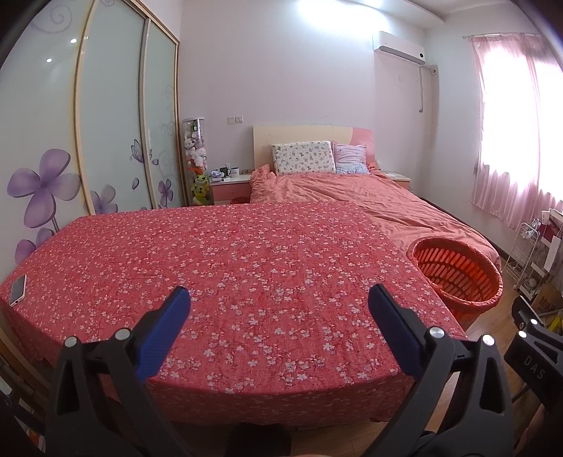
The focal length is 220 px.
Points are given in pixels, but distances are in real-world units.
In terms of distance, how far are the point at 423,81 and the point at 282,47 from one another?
203.9 centimetres

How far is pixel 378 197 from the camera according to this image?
1540mm

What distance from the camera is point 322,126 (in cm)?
221.5

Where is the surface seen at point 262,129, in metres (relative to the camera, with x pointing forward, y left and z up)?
(2.166, 0.195, 1.093)

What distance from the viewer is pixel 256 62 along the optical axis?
6.118 ft

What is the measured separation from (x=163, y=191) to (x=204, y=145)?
69.4 cm

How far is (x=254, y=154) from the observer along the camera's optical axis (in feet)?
7.358

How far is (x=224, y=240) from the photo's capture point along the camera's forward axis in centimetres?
46.5

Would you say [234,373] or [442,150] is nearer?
[234,373]

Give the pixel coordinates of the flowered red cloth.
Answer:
(246, 267)

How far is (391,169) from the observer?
8.466 ft

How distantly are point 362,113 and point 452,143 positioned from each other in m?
1.328

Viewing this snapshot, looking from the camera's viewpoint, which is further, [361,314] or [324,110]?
[324,110]

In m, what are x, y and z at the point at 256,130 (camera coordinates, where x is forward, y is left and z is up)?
(2.163, 0.260, 1.080)

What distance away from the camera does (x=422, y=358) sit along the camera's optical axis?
5.7 centimetres

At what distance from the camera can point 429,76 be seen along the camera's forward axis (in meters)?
1.990

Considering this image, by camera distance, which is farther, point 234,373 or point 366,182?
point 366,182

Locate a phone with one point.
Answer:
(18, 289)

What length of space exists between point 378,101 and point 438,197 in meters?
1.558
